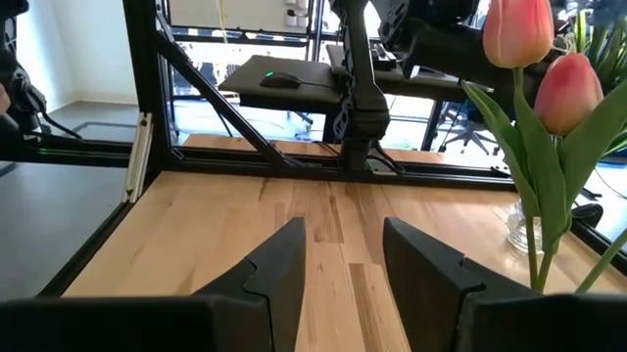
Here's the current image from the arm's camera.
Prompt: If a tag for the gripper must sit beside it facing the broad leaf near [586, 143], should it go on the gripper's right or left side?
Response: right

Prompt: If the photo were rotated 180 degrees, which side would the broad leaf end up on, right or left?
Response: left

